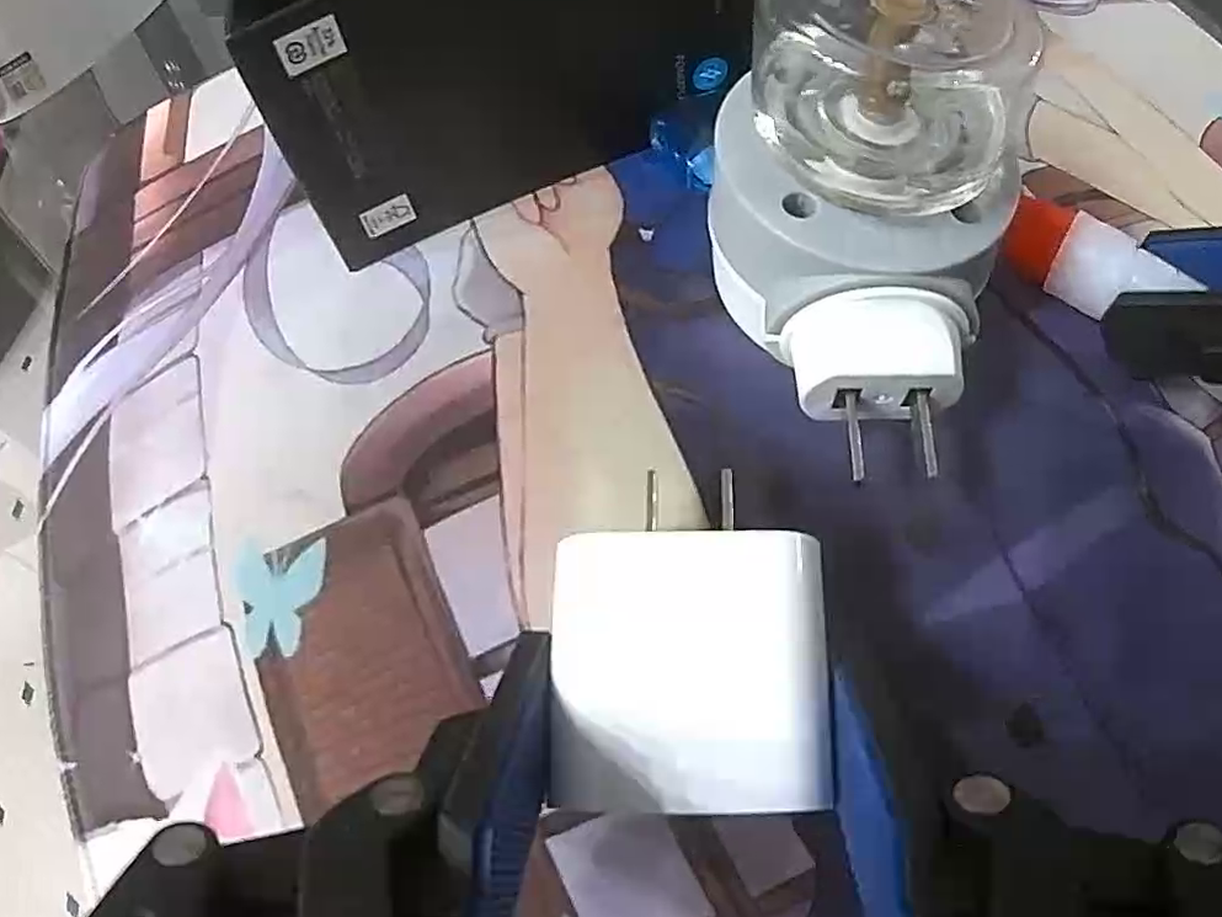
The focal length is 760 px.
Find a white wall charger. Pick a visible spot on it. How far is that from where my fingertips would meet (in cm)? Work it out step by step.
Where the fingertips would meet: at (689, 652), depth ≈ 13.1 cm
White wall charger: at (692, 684), depth ≈ 9.9 cm
Ahead = object depth − fingertip depth = 9.9 − 13.1 = -3.2 cm
Right of the fingertips ≈ 0.0 cm
Down from the fingertips ≈ -0.4 cm
Distance = √(ahead² + right² + down²) = √((-3.2)² + 0.0² + (-0.4)²) = 3.2 cm
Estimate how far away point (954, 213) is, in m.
0.113
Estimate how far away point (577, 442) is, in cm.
14.6
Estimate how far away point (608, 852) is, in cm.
11.3
